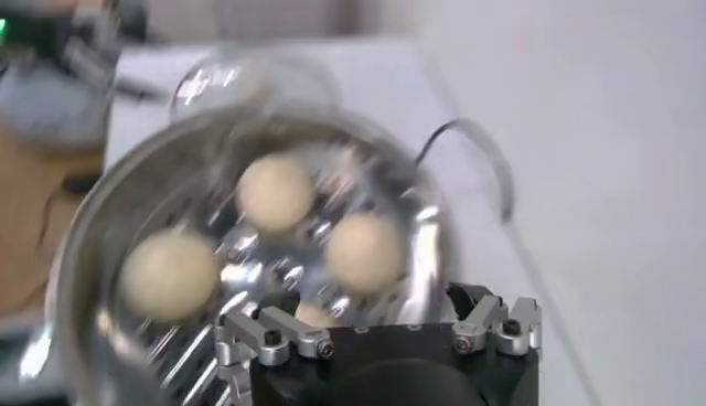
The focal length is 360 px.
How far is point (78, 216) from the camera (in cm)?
27.3
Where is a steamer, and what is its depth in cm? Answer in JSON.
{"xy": [76, 265], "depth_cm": 26.4}
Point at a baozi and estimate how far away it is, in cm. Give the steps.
Location: (276, 191)
Edge pixels: (249, 219), (304, 165)
Size in pixels = √((304 - 249)² + (219 - 165)²) = 77 px
Physical size ≈ 7.6 cm
Depth = focal length · physical size / size in pixels = 360 · 7.6 / 77 = 35.5 cm
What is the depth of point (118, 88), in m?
0.44
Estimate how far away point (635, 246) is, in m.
0.36
